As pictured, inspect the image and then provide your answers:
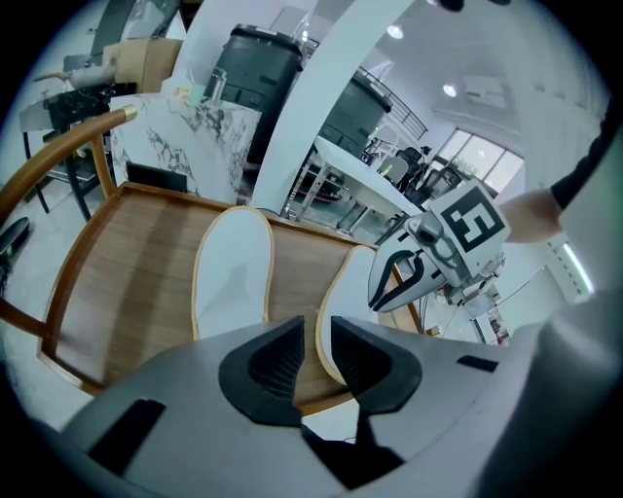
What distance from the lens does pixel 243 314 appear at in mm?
155

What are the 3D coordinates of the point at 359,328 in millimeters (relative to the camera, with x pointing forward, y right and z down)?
(80, 27, 49)

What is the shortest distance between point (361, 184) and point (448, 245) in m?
0.663

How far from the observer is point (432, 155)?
4.269 meters

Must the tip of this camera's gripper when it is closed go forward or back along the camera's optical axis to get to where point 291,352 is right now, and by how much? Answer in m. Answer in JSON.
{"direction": "back", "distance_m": 0.020}

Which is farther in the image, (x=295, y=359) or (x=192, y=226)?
(x=192, y=226)

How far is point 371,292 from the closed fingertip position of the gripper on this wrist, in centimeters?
10.5

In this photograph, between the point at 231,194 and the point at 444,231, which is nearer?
the point at 444,231

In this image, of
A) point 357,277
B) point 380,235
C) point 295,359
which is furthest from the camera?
point 380,235

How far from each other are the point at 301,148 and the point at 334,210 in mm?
786

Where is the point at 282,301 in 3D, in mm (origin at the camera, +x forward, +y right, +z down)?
(197, -45, 77)

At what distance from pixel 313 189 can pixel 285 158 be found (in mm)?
300

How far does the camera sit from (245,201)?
90.6 cm

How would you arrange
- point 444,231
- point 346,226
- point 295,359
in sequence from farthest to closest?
point 346,226 → point 444,231 → point 295,359

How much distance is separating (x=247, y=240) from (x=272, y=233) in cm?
4.6

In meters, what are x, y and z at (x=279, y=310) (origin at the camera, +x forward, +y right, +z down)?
(0.187, -0.047, 0.087)

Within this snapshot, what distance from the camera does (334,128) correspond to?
87.1 cm

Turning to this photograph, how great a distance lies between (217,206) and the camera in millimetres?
216

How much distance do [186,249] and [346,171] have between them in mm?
601

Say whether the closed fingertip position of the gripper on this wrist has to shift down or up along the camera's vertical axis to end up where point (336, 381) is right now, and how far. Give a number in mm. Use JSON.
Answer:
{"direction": "down", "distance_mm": 127}

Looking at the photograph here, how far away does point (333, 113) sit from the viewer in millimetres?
788

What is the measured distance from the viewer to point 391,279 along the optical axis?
351 millimetres

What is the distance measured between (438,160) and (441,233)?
7.094 metres

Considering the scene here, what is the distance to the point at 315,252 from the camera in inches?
11.14

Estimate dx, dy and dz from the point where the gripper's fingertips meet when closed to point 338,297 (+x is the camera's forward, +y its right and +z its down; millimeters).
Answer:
(123, 31, 30)

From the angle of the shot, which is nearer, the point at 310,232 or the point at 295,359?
the point at 295,359

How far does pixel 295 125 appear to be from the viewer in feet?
2.008
